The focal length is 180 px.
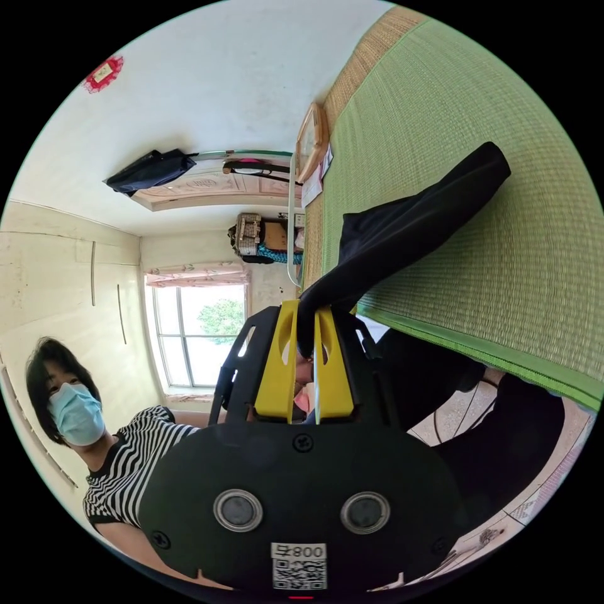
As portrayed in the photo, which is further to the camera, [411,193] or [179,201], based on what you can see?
[179,201]

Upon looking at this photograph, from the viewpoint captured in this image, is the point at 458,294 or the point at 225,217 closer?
the point at 458,294

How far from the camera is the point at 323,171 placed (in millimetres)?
695

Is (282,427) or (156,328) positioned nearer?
(282,427)

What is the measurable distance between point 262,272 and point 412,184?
3.22m

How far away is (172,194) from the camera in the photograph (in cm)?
154.8

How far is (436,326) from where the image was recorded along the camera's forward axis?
0.751 feet

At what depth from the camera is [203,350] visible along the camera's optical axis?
11.627ft

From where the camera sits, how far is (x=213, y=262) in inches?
120.05

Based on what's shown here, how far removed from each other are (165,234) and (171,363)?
2928 millimetres

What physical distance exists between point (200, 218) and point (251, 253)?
109.1 centimetres

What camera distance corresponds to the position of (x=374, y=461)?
0.04 meters

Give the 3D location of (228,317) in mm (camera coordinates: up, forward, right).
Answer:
(-172, 3483, -1567)

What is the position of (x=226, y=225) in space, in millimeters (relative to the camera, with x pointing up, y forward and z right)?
(1451, 2724, -1350)

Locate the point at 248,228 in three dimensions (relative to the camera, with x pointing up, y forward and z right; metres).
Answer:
(1.170, 2.342, -0.812)

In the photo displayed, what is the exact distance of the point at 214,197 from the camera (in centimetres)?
192.7

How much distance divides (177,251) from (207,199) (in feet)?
5.16

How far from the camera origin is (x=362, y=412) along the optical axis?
0.06 m

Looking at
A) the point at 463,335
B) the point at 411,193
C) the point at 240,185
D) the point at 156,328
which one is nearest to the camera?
the point at 463,335

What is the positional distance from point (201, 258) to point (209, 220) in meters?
0.82

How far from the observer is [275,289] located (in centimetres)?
344.2

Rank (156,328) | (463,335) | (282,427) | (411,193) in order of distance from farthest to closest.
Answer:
1. (156,328)
2. (411,193)
3. (463,335)
4. (282,427)

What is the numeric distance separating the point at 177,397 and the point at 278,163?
4.77m
